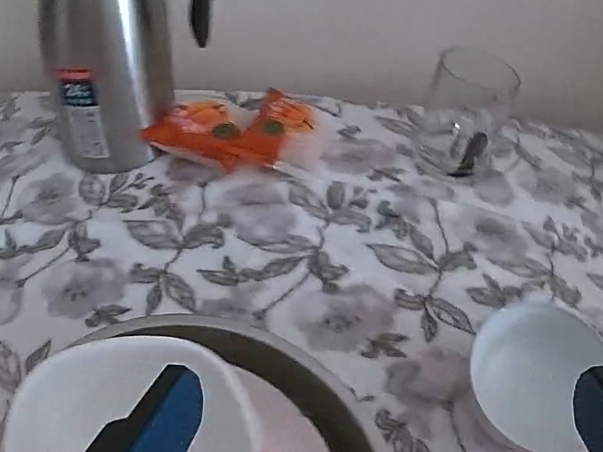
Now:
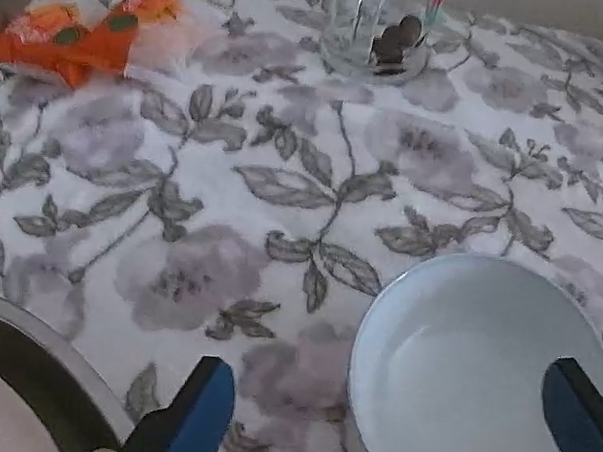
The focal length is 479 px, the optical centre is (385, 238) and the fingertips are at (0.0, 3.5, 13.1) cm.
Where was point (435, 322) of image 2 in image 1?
[511, 346]
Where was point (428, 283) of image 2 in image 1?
[508, 323]
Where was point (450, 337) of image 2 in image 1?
[521, 356]
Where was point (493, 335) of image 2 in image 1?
[551, 355]
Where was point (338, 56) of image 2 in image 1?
[426, 160]
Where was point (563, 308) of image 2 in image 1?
[594, 339]
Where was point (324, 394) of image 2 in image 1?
[440, 392]
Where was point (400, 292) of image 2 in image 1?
[491, 328]
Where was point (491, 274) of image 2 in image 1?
[547, 316]
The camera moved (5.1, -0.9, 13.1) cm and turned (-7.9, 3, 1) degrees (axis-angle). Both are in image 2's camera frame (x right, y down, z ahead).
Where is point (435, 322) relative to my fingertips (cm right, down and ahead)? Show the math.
Match in image 1: (511, 346)
Lens distortion: too large to triangulate
Depth ≈ 21.3 cm
Right of the camera = (x − centre x) × depth / focal length = (435 − 385) × 21.3 / 479 = 2.2 cm
Down from the camera = (y − centre y) × depth / focal length = (322 − 238) × 21.3 / 479 = 3.7 cm
Offset = (right, down, depth) − fingertips = (2.2, 3.7, 21.3) − (0.0, 3.5, 13.1) = (2.2, 0.2, 8.2) cm
Between the fingers? no
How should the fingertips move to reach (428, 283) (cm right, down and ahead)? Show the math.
Match in image 1: (508, 323)
Lens distortion: too large to triangulate
Depth ≈ 20.2 cm
Right of the camera = (x − centre x) × depth / focal length = (428 − 385) × 20.2 / 479 = 1.8 cm
Down from the camera = (y − centre y) × depth / focal length = (283 − 238) × 20.2 / 479 = 1.9 cm
Offset = (right, down, depth) − fingertips = (1.8, 1.9, 20.2) − (0.0, 3.5, 13.1) = (1.8, -1.6, 7.1) cm
Between the fingers? no
